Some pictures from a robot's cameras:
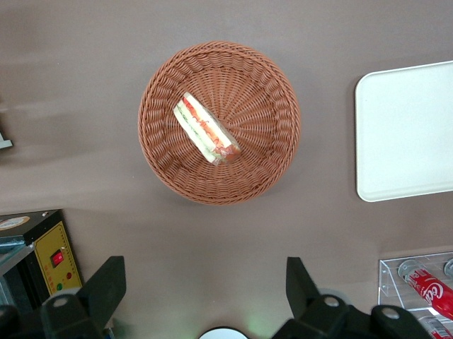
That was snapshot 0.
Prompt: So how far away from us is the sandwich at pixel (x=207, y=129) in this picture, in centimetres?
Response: roughly 45.0 centimetres

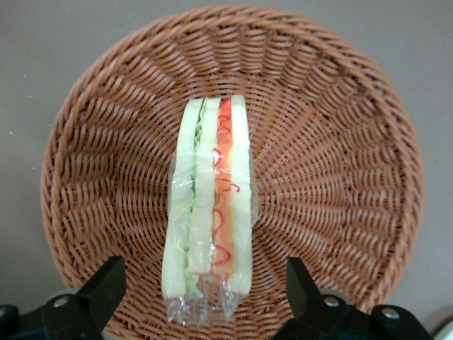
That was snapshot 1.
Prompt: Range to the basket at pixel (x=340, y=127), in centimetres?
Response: roughly 24.0 centimetres

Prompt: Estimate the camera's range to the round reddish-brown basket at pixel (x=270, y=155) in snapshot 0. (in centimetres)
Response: roughly 54.2 centimetres

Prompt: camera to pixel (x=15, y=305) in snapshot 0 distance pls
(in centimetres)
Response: roughly 47.2 centimetres

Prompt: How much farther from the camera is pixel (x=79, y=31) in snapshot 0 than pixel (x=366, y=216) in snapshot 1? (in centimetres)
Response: 25.7 centimetres

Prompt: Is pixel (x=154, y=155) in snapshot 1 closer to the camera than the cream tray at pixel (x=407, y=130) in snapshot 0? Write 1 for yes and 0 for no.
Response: 1

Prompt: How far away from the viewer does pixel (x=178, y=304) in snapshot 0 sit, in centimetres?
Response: roughly 66.3 centimetres

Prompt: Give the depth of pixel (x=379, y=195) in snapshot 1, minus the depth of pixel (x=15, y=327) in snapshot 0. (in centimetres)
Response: 13.2 centimetres

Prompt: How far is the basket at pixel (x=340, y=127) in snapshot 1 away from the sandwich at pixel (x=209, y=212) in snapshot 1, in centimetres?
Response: roughly 14.9 centimetres

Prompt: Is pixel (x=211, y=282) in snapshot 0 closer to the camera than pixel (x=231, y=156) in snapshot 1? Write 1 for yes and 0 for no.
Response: 0

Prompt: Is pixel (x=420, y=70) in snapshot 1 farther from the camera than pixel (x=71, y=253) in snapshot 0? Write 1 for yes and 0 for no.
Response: 0

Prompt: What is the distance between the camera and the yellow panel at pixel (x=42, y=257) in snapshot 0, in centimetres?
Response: roughly 51.1 centimetres

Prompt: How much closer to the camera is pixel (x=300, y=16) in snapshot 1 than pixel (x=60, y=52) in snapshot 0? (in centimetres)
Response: 31.8 centimetres

